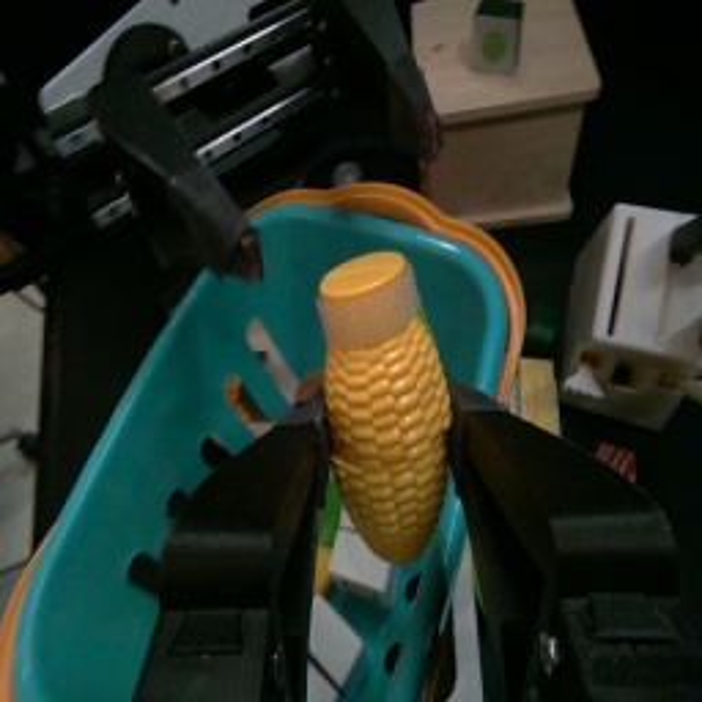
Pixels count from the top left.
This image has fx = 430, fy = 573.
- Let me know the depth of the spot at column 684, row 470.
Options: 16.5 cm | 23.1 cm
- 23.1 cm
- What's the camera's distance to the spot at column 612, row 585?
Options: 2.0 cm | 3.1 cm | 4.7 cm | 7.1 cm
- 7.1 cm
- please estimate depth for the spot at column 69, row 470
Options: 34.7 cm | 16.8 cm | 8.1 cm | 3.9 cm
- 34.7 cm
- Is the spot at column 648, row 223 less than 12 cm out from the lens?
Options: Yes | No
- No
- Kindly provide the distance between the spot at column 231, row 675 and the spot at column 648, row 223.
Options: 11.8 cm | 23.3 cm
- 23.3 cm
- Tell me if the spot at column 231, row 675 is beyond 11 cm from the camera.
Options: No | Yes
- No
